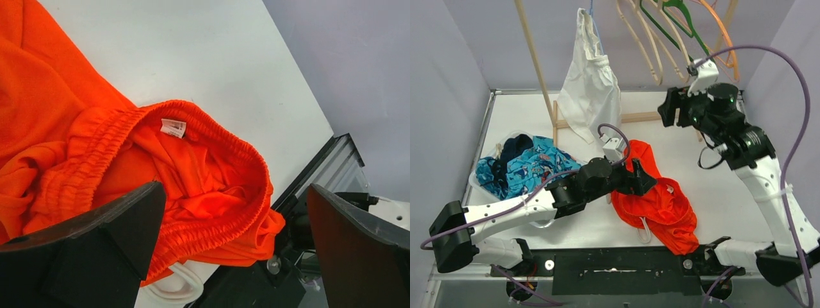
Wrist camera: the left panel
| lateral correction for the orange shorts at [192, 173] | left |
